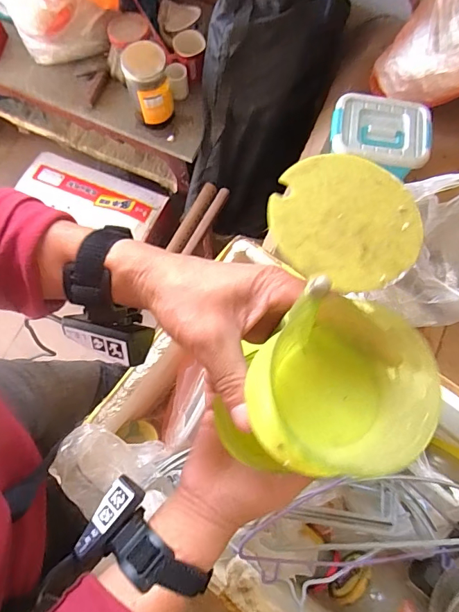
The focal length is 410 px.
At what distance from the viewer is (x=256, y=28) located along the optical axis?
0.79m

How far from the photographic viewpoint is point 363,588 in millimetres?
575

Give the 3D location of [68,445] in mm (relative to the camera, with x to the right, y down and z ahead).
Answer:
(-182, 158, 465)

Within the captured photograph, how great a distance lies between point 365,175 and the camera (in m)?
0.23

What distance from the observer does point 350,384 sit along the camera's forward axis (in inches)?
9.18

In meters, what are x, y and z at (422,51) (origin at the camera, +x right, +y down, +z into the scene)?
(0.369, -0.487, 0.785)

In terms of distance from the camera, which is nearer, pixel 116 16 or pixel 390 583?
pixel 390 583

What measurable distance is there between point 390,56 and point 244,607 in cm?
98.5

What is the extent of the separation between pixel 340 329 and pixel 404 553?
1.510 ft

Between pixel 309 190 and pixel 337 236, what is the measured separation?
0.03 metres

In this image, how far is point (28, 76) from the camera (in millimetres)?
1039

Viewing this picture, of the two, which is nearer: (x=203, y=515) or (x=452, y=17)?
(x=203, y=515)

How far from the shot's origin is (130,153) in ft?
4.30

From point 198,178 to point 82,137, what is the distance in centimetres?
49.6

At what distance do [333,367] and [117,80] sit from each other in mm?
1020

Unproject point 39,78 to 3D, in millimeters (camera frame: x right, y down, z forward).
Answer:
(-482, -575, 1041)

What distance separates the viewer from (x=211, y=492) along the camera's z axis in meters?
0.35

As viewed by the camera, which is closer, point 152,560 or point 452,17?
point 152,560

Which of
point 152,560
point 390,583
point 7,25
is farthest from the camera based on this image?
point 7,25

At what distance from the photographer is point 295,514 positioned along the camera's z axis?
0.54 m

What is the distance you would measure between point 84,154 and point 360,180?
1.30 m

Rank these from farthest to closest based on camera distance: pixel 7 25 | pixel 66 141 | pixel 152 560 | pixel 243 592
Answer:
pixel 66 141 → pixel 7 25 → pixel 243 592 → pixel 152 560

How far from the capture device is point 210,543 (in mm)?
335
